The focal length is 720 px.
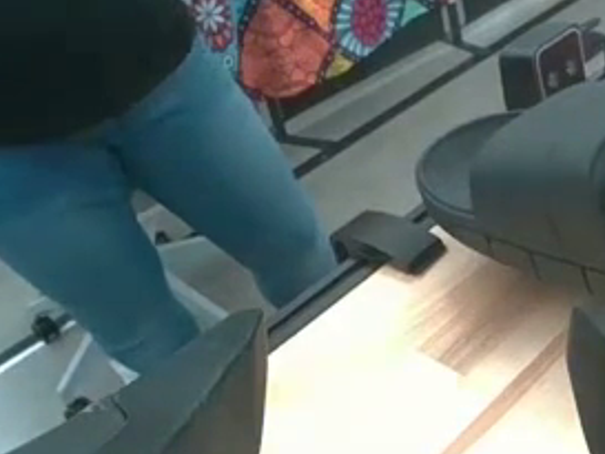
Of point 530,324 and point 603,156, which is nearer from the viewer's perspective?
point 603,156

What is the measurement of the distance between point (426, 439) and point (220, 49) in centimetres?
201.6

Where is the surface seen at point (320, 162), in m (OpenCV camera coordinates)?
(0.060, -0.205, 2.291)

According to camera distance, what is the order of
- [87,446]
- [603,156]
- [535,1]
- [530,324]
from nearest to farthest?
[87,446] < [603,156] < [530,324] < [535,1]

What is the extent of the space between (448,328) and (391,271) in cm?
5.3

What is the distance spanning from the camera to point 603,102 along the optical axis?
0.257 m

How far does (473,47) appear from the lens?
2742mm

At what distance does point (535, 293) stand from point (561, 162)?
0.285 feet

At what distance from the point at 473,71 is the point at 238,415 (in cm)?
262.3

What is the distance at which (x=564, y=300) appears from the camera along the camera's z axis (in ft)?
0.993

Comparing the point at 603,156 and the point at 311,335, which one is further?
the point at 311,335

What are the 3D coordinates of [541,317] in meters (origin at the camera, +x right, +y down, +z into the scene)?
(0.101, 0.038, 0.299)

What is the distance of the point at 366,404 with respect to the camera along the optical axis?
0.948ft

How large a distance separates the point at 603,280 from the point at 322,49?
2.240m

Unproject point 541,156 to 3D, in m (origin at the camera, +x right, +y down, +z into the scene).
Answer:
(0.086, -0.025, 0.252)

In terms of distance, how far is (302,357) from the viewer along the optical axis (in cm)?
32.1

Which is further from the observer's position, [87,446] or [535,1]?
[535,1]

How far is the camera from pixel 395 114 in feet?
7.982

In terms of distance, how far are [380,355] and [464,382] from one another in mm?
41

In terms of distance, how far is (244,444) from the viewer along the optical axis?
91mm

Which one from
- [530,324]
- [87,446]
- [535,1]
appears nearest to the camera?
[87,446]

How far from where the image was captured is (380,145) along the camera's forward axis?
227.7cm

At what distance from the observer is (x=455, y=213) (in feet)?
0.998
